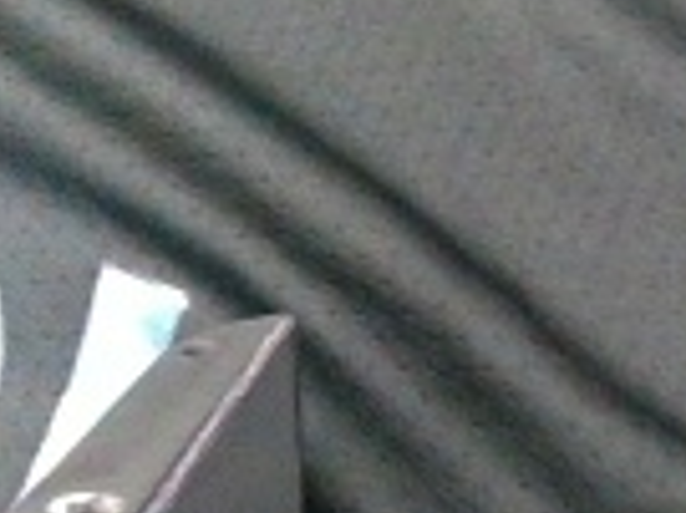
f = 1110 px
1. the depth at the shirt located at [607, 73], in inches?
5.2 in.
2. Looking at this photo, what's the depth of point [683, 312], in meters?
0.116 m.
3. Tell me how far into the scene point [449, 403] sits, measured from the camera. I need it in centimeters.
11.8 cm.
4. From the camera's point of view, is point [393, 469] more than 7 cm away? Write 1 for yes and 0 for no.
1
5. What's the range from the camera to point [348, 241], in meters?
0.128 m.
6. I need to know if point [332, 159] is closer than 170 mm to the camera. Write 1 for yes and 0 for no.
1
